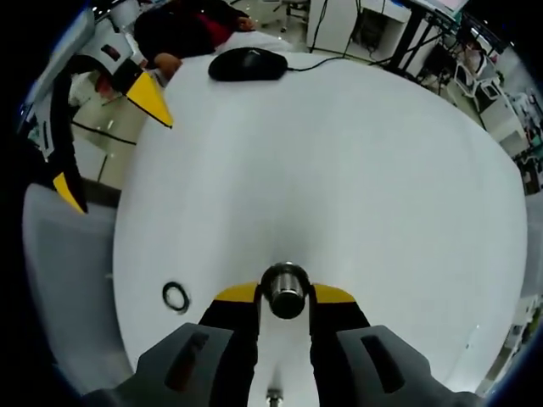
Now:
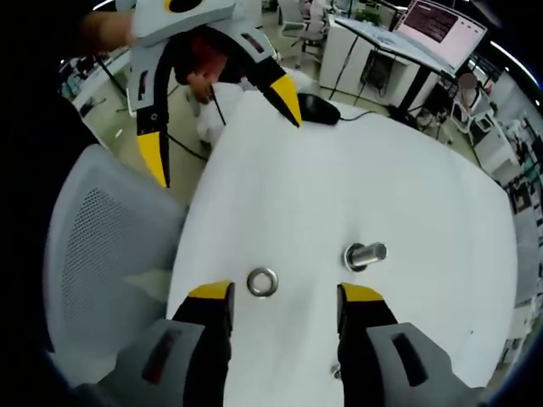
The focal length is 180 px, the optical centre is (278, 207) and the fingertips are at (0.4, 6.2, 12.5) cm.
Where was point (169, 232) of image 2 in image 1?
[105, 237]
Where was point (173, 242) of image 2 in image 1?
[110, 247]
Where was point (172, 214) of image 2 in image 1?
[103, 221]
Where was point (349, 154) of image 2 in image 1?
[294, 113]
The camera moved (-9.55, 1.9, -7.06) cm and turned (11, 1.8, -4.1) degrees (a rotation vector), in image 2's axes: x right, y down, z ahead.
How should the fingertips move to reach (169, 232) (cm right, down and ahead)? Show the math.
Same point in image 1: (105, 237)
Lens distortion: too large to triangulate
Depth ≈ 20.9 cm
Right of the camera ≈ -14.6 cm
Down from the camera ≈ 3.4 cm
Offset = (right, down, depth) − fingertips = (-14.6, 3.4, 20.9) − (0.4, 6.2, 12.5) = (-15.0, -2.8, 8.4) cm
If I closed now, would that point be between the fingertips? no
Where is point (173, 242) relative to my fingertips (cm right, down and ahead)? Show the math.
Same point in image 1: (110, 247)
Lens distortion: too large to triangulate
Depth ≈ 21.5 cm
Right of the camera ≈ -14.4 cm
Down from the camera ≈ 4.9 cm
Offset = (right, down, depth) − fingertips = (-14.4, 4.9, 21.5) − (0.4, 6.2, 12.5) = (-14.8, -1.3, 9.0) cm
If I closed now, would that point be between the fingertips? no
